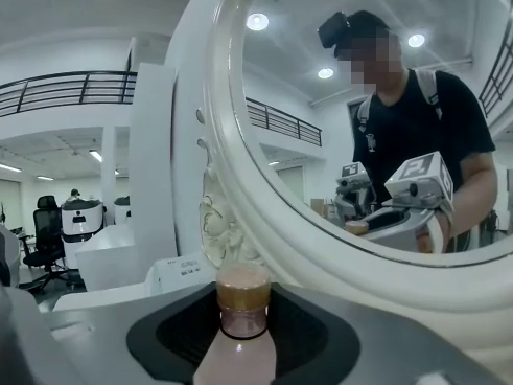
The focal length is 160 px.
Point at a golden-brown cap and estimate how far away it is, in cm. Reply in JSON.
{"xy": [242, 285], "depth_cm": 8.2}
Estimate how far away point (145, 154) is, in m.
0.771
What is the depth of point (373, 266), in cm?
8.9
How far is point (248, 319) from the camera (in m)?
0.084
